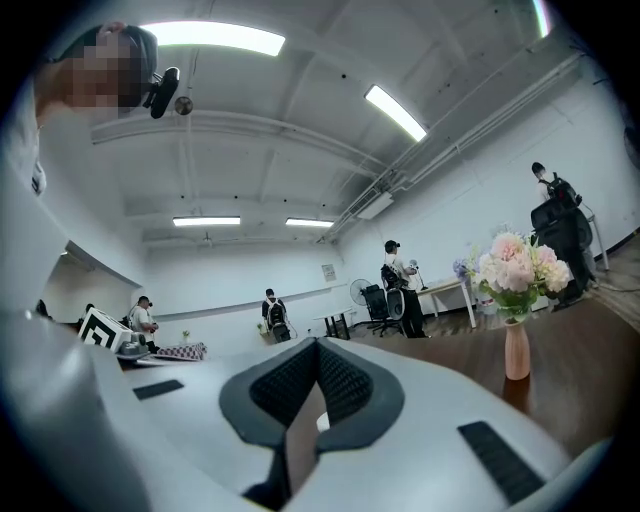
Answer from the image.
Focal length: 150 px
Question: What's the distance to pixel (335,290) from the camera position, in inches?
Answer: roughly 180.5 in

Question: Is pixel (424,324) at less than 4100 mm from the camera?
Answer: yes

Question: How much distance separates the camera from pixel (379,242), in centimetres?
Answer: roughly 377.4 cm

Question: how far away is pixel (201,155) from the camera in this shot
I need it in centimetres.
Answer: roughly 163.1 cm

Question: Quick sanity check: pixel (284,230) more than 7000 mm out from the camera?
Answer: no

